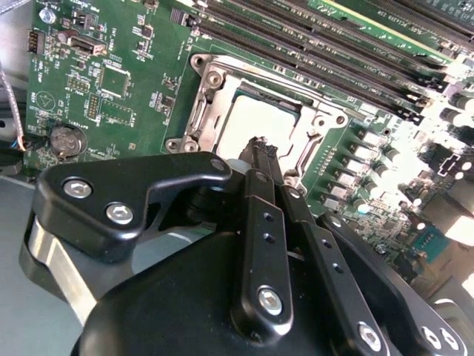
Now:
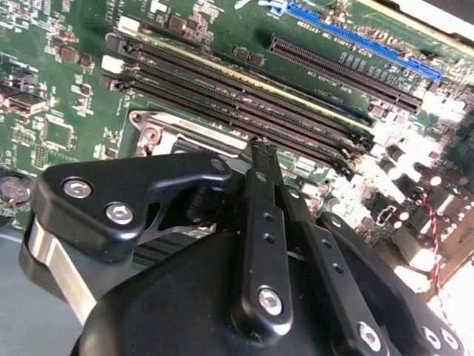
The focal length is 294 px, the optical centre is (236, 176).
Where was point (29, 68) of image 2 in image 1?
[90, 8]
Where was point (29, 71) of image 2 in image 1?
[91, 11]
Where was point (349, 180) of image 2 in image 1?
[416, 125]
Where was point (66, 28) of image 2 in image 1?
out of view
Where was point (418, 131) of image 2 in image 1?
out of view
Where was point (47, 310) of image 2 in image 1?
hidden
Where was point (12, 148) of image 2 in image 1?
[65, 98]
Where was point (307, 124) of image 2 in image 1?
[372, 68]
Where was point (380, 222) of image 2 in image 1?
[441, 172]
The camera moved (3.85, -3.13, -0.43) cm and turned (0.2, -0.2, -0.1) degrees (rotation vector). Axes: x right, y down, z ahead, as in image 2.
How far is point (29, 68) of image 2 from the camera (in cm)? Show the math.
Same point in image 1: (90, 8)
Lens distortion: small
With the camera's turn undone = (90, 8) rotated by (-0.2, 0.2, 0.1) degrees = (92, 9)
Parallax in x = 92 - 29 = 63 px
Pixels from centre = 92 - 236 = -144 px
Depth = (focal length × move right - pixels from centre × move ahead) / parallax = (294 × 3.85 - (-144) × (-0.43)) / 63 = (1131.9 - 61.92) / 63 = 1069.98 / 63 = 17.0 cm
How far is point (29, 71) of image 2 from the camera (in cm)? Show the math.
Same point in image 1: (91, 11)
Lens distortion: small
With the camera's turn undone = (91, 11) rotated by (-0.2, 0.2, 0.1) degrees = (93, 12)
Parallax in x = 93 - 29 = 64 px
Pixels from centre = 93 - 236 = -143 px
Depth = (focal length × move right - pixels from centre × move ahead) / parallax = (294 × 3.85 - (-143) × (-0.43)) / 64 = (1131.9 - 61.49) / 64 = 1070.41 / 64 = 16.7 cm
